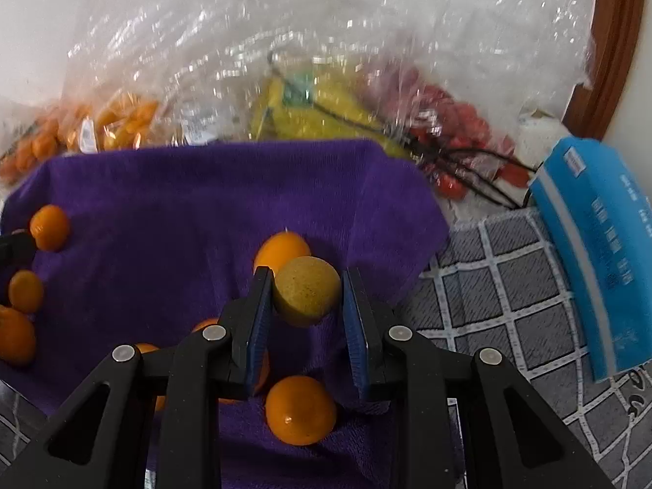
Need the closer of the yellow round fruit at [308, 287] and the grey checked cloth at [496, 289] to the camera.
The yellow round fruit

The yellow round fruit at [308, 287]: how wide?
1.1 inches

Now find how far the grey checked cloth at [496, 289] is from the yellow round fruit at [308, 287].
5.0 inches

